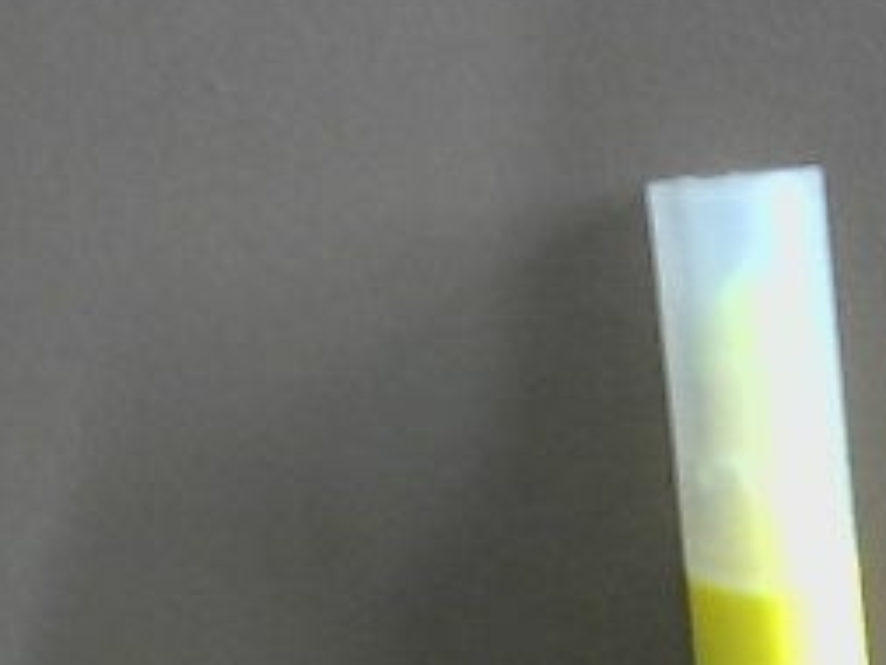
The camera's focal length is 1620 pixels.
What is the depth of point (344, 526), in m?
0.153
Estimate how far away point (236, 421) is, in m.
0.152
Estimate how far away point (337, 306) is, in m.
0.152
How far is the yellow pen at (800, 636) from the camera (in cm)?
14.4
